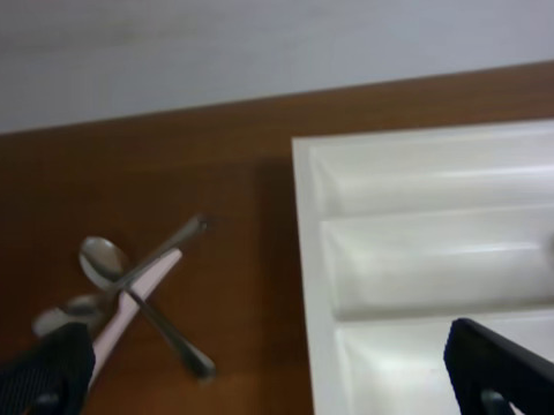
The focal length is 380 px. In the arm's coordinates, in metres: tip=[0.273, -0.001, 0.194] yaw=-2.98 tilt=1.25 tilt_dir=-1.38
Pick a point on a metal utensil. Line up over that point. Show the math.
Metal utensil: pixel (103, 259)
Going straight down, the gripper lands: below the picture
Gap right in the picture ≈ -0.185 m
Gap up in the picture ≈ 0.181 m
Picture right, in the arm's axes = (cos(yaw), sin(yaw)) = (cos(-2.98), sin(-2.98)) = (-0.987, -0.161)
Picture up, in the arm's axes = (-sin(yaw), cos(yaw)) = (0.161, -0.987)
Move = gap right · picture right + gap up · picture up = -0.185 · (-0.987, -0.161) + 0.181 · (0.161, -0.987) = (0.212, -0.149) m
New position = tip + move = (0.273, -0.001) + (0.212, -0.149) = (0.485, -0.150) m
Distance to move = √(0.212² + (-0.149)²) = 0.259 m
Lined up already (within 0.02 m)? 0.259 ≥ 0.02, so no
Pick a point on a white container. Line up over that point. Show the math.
White container: pixel (472, 220)
Going straight down, the gripper lands: below the picture
Gap right in the picture ≈ 0.160 m
Gap up in the picture ≈ 0.182 m
Picture right, in the arm's axes = (cos(yaw), sin(yaw)) = (cos(-2.98), sin(-2.98)) = (-0.987, -0.161)
Picture up, in the arm's axes = (-sin(yaw), cos(yaw)) = (0.161, -0.987)
Move = gap right · picture right + gap up · picture up = 0.160 · (-0.987, -0.161) + 0.182 · (0.161, -0.987) = (-0.129, -0.205) m
New position = tip + move = (0.273, -0.001) + (-0.129, -0.205) = (0.144, -0.206) m
Distance to move = √((-0.129)² + (-0.205)²) = 0.242 m
Lined up already (within 0.02 m)? 0.242 ≥ 0.02, so no
